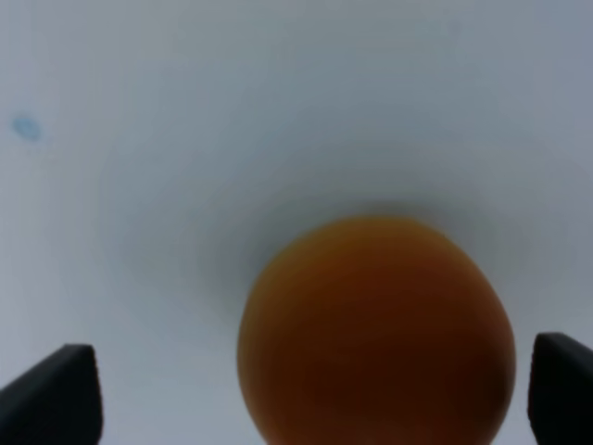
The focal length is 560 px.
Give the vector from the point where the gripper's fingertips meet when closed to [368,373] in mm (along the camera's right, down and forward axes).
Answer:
(11, 1, 1)

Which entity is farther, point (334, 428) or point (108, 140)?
point (108, 140)

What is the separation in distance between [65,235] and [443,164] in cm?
10.7

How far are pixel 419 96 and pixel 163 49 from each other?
0.07 metres

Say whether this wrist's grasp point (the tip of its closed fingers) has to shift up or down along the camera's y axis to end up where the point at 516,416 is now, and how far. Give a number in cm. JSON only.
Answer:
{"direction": "down", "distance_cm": 2.8}

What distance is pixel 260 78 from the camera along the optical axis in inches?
5.87

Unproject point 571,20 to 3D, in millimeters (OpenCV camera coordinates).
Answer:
(73, -54, 149)

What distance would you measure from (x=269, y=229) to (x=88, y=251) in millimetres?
51

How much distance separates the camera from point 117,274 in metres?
0.16

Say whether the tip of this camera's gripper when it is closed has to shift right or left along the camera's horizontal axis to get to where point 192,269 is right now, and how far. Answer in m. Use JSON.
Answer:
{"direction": "left", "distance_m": 0.034}

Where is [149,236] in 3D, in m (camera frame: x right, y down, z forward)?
(-0.041, 0.003, 0.157)

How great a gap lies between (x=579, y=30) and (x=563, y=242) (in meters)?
0.06

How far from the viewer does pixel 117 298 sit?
0.16 metres

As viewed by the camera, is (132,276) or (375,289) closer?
(375,289)

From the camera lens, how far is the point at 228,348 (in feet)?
0.54

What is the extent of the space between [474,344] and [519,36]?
0.08 meters

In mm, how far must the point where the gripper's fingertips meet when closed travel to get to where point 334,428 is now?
14

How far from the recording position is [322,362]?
0.12 meters

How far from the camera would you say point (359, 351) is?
12.1 centimetres

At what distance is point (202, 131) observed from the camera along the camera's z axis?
152 mm

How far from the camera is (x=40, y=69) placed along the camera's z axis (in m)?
0.15

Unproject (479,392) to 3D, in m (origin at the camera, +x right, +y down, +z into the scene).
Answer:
(0.041, 0.036, 0.124)

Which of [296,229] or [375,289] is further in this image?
[296,229]

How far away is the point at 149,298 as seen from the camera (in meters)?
0.16

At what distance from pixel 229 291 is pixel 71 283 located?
44mm
